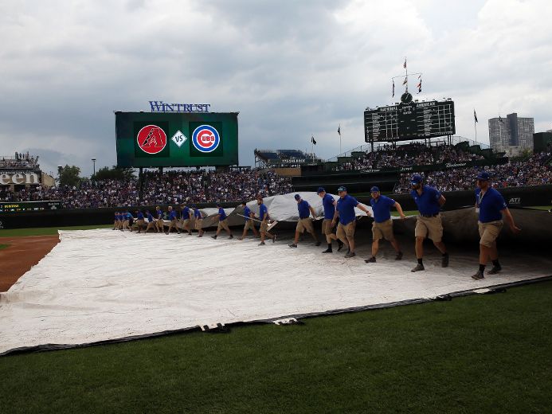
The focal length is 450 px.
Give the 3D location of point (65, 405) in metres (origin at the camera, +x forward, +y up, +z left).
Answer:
(2.87, -1.24, 1.31)

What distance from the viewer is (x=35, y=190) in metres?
44.0

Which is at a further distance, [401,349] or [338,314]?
[338,314]

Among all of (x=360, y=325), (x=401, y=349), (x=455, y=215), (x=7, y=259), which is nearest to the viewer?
(x=401, y=349)

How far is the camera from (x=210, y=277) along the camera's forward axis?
7842mm

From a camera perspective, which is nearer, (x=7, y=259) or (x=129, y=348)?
(x=129, y=348)

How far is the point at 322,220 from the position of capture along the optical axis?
37.5 ft

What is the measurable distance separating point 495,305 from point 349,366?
7.64 ft

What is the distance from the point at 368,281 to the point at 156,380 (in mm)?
4178

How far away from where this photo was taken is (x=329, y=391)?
287 centimetres

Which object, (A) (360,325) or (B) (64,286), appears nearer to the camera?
(A) (360,325)

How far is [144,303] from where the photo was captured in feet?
19.6

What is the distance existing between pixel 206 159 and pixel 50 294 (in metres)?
37.6

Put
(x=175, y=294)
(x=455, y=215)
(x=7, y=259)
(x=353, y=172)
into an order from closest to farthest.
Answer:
(x=175, y=294) → (x=455, y=215) → (x=7, y=259) → (x=353, y=172)

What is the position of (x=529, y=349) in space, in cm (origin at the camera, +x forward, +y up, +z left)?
(338, -107, -191)

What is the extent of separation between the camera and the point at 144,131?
4218 cm

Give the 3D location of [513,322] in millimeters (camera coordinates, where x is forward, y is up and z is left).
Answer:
(4032, -1041, -2133)

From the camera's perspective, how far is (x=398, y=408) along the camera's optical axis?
102 inches

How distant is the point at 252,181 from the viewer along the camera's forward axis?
49.3m

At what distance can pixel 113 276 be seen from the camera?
8402 millimetres

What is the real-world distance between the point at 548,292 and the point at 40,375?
520 cm

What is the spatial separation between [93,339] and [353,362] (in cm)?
252

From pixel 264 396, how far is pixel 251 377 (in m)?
0.31
